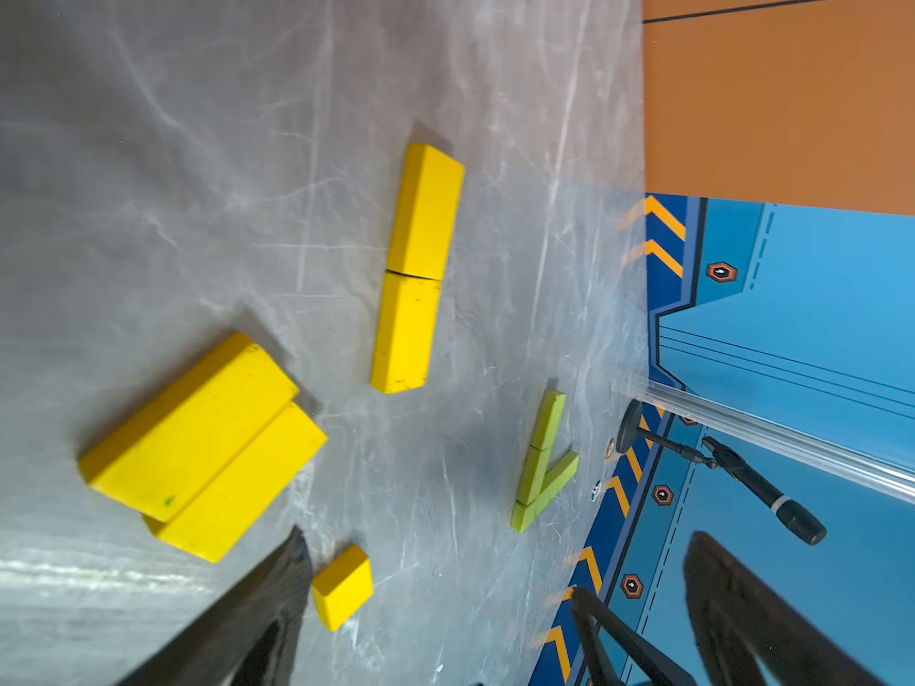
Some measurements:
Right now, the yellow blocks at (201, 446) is 0.116 m from the gripper tips.
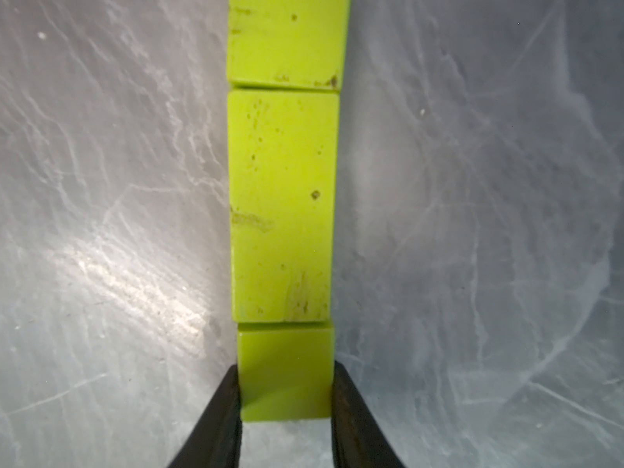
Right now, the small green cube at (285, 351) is 0.022 m from the gripper tips.
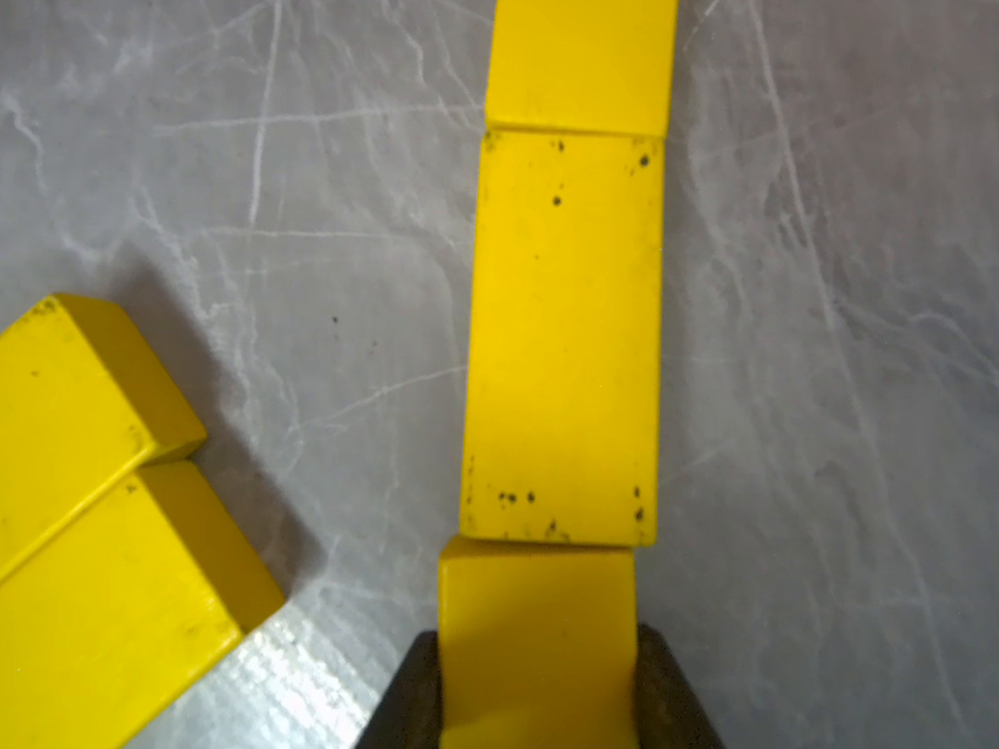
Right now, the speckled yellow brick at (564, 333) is 0.052 m from the gripper tips.
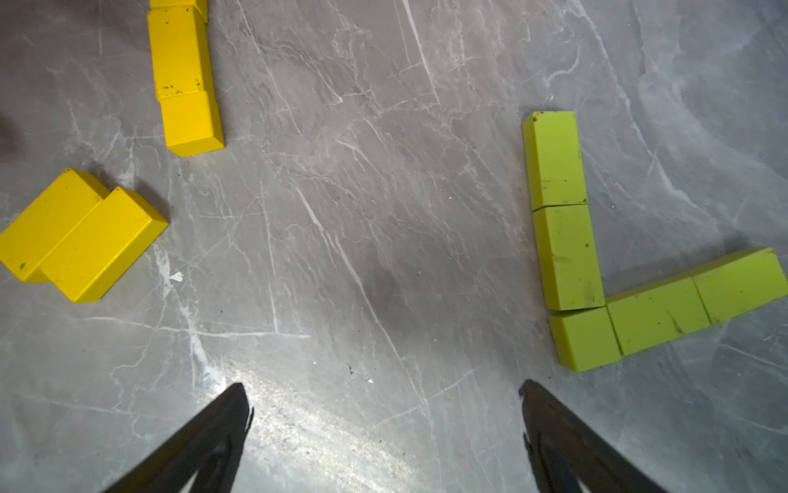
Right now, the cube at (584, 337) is 0.139 m from the gripper tips.
